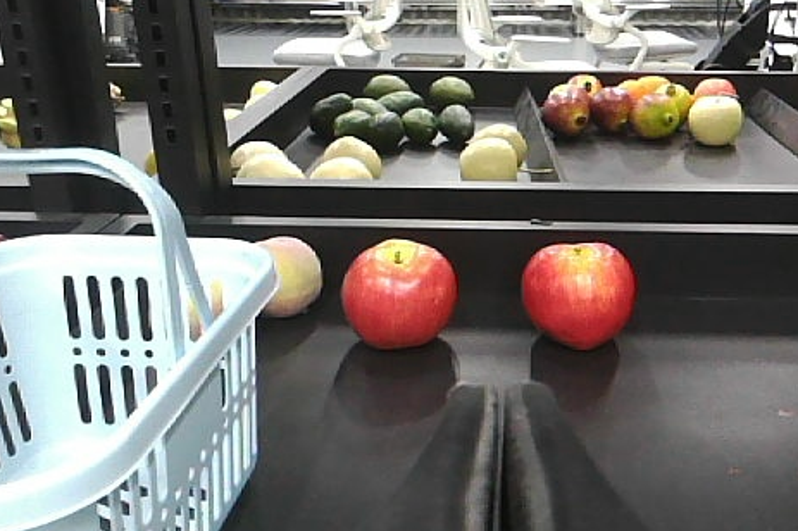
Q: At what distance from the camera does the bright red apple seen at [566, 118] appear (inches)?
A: Somewhere near 53.1 inches.
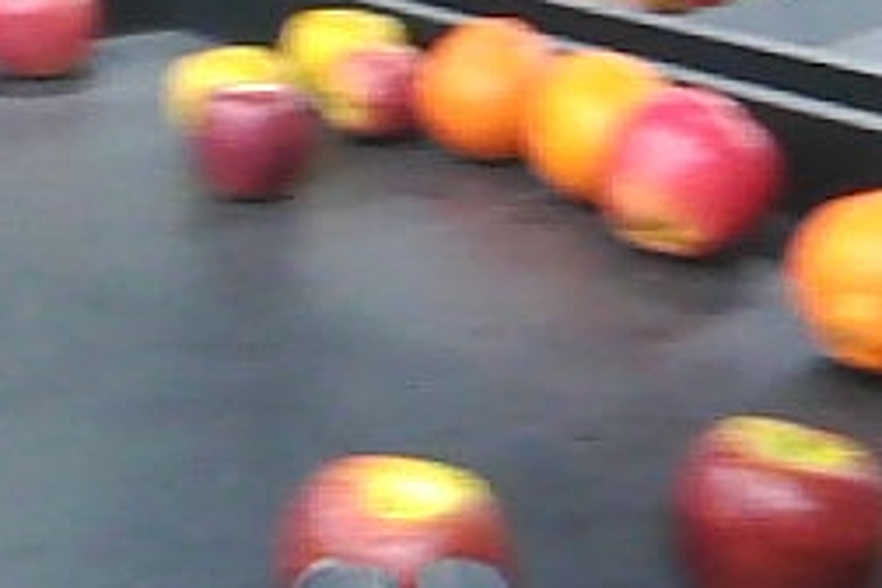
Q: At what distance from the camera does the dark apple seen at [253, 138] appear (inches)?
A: Somewhere near 41.8 inches.
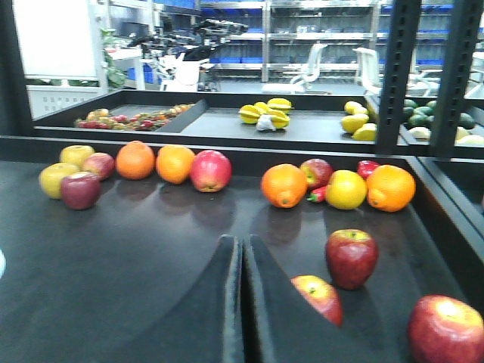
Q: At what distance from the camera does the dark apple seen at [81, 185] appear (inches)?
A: Somewhere near 30.0 inches.
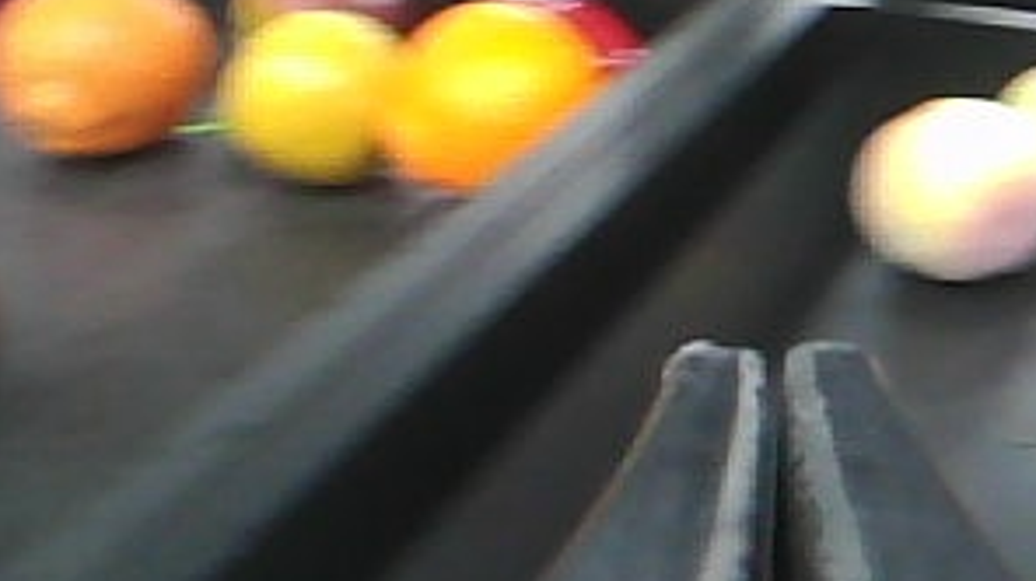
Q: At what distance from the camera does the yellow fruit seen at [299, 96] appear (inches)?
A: Somewhere near 30.8 inches.
